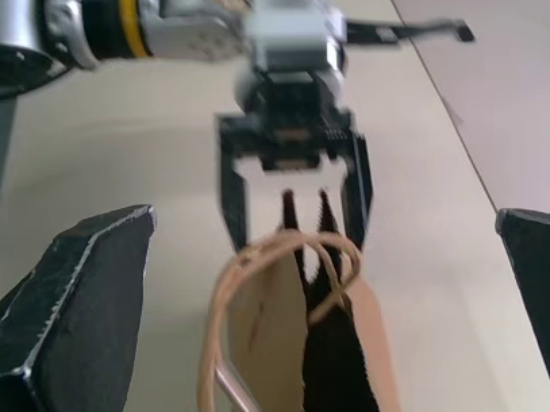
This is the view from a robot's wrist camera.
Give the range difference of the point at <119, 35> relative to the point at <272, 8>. Roughly 4.9 cm.
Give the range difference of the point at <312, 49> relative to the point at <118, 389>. Roughly 19.3 cm.
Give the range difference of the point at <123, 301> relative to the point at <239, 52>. Roughly -25.4 cm.
